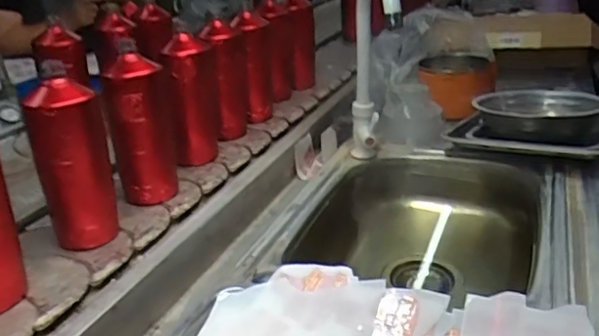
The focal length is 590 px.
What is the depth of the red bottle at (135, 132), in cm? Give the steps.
Edges: (126, 38), (152, 205)
Physical size ≈ 22.6 cm
Apparent size = sqrt((152 - 126)^2 + (205 - 38)^2) = 169 px
Depth = focal length * physical size / apparent size = 590 * 22.6 / 169 = 78.9 cm
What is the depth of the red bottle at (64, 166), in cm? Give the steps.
Edges: (49, 59), (94, 248)
Physical size ≈ 22.4 cm
Apparent size = sqrt((94 - 49)^2 + (248 - 59)^2) = 194 px
Depth = focal length * physical size / apparent size = 590 * 22.4 / 194 = 68.1 cm
